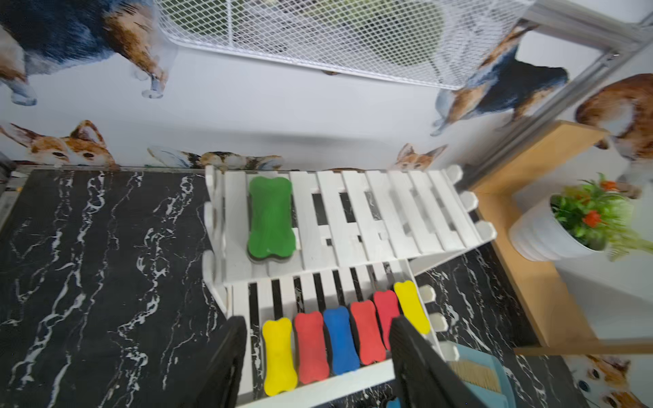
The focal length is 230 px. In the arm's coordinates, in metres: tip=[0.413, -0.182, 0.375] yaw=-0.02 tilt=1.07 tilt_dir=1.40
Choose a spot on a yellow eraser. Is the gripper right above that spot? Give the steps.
Yellow eraser: pixel (277, 329)
Where the gripper would land: (271, 349)
Gap right in the image ≈ 0.006 m
Gap up in the image ≈ 0.020 m
Image right, in the arm's axes = (cos(yaw), sin(yaw)) = (cos(-0.02), sin(-0.02)) = (1.000, -0.020)
Image up, in the arm's axes = (-sin(yaw), cos(yaw)) = (0.020, 1.000)
Move = gap right · image right + gap up · image up = 0.006 · (1.000, -0.020) + 0.020 · (0.020, 1.000) = (0.006, 0.020) m
Goal = tip + move = (0.413, -0.182) + (0.006, 0.020) = (0.419, -0.162) m
Length of the move = √(0.006² + 0.020²) = 0.021 m
Lined up (within 0.02 m)? 0.021 ≥ 0.02, so no
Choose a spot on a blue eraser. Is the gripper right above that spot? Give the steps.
Blue eraser: pixel (345, 361)
Where the gripper would land: (271, 349)
Gap right in the image ≈ 0.090 m
Gap up in the image ≈ -0.011 m
Image right, in the arm's axes = (cos(yaw), sin(yaw)) = (cos(-0.02), sin(-0.02)) = (1.000, -0.020)
Image up, in the arm's axes = (-sin(yaw), cos(yaw)) = (0.020, 1.000)
Move = gap right · image right + gap up · image up = 0.090 · (1.000, -0.020) + (-0.011) · (0.020, 1.000) = (0.090, -0.013) m
Goal = tip + move = (0.413, -0.182) + (0.090, -0.013) = (0.503, -0.195) m
Length of the move = √(0.090² + (-0.013)²) = 0.091 m
Lined up (within 0.02 m)? 0.091 ≥ 0.02, so no
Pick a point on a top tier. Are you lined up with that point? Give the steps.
Top tier: pixel (368, 217)
Where the gripper would land: (271, 349)
Gap right in the image ≈ 0.076 m
Gap up in the image ≈ 0.106 m
Image right, in the arm's axes = (cos(yaw), sin(yaw)) = (cos(-0.02), sin(-0.02)) = (1.000, -0.020)
Image up, in the arm's axes = (-sin(yaw), cos(yaw)) = (0.020, 1.000)
Move = gap right · image right + gap up · image up = 0.076 · (1.000, -0.020) + 0.106 · (0.020, 1.000) = (0.078, 0.104) m
Goal = tip + move = (0.413, -0.182) + (0.078, 0.104) = (0.491, -0.078) m
Length of the move = √(0.078² + 0.104²) = 0.130 m
Lined up (within 0.02 m)? 0.130 ≥ 0.02, so no
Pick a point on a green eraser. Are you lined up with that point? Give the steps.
Green eraser: pixel (270, 241)
Where the gripper would land: (271, 349)
Gap right in the image ≈ -0.021 m
Gap up in the image ≈ 0.063 m
Image right, in the arm's axes = (cos(yaw), sin(yaw)) = (cos(-0.02), sin(-0.02)) = (1.000, -0.020)
Image up, in the arm's axes = (-sin(yaw), cos(yaw)) = (0.020, 1.000)
Move = gap right · image right + gap up · image up = -0.021 · (1.000, -0.020) + 0.063 · (0.020, 1.000) = (-0.020, 0.063) m
Goal = tip + move = (0.413, -0.182) + (-0.020, 0.063) = (0.393, -0.119) m
Length of the move = √((-0.020)² + 0.063²) = 0.066 m
Lined up (within 0.02 m)? 0.066 ≥ 0.02, so no
